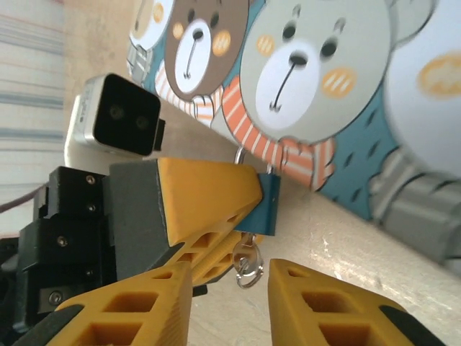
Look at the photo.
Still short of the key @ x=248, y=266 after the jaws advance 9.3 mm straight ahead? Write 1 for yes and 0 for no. 1
